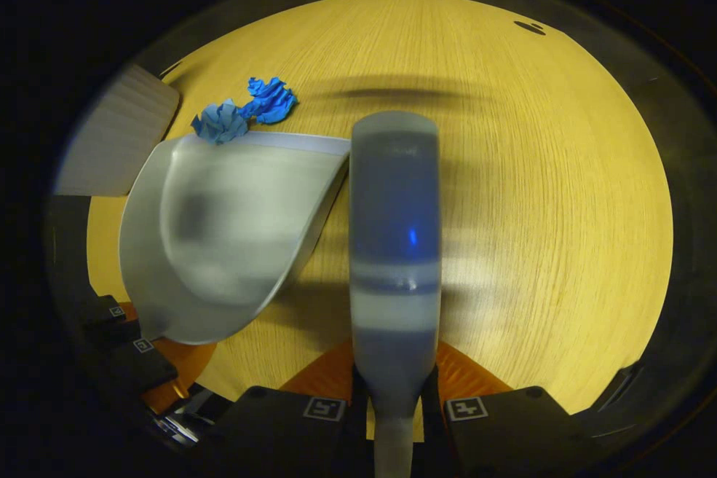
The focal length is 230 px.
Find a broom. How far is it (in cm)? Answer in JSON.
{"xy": [395, 236], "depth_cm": 7.8}
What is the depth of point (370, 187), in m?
0.08
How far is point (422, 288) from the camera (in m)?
0.08
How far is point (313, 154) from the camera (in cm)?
13.3
